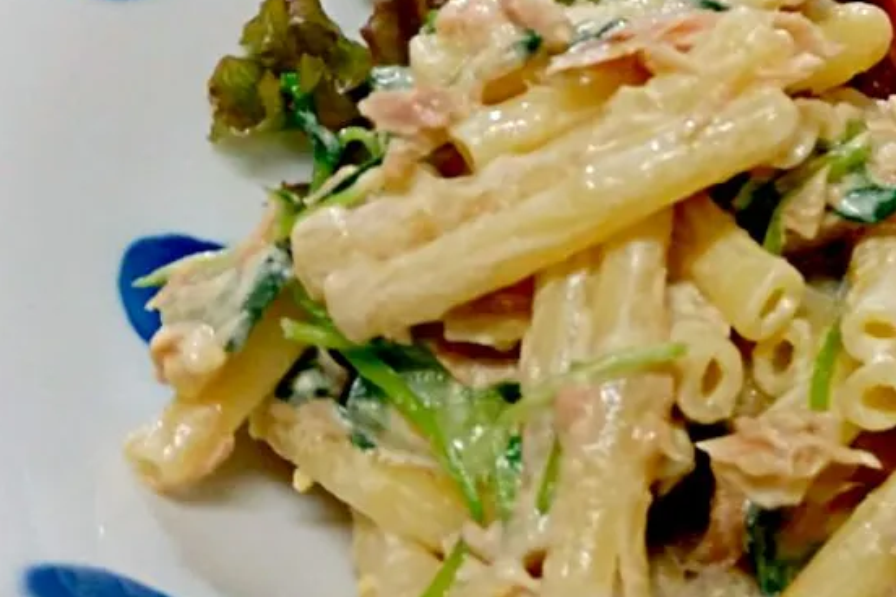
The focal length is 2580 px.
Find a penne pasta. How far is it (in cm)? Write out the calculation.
Position in the image: (564, 216)
Edges: (336, 320), (794, 109)
Span in pixels = sqrt((794 - 336)^2 + (320 - 109)^2) = 504 px
True span: about 4.9 cm
Distance = focal length * true span / span in pixels = 2580 * 4.9 / 504 = 25.1 cm
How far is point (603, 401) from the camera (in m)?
0.243
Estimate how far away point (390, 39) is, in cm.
29.3
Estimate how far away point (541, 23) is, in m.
0.263
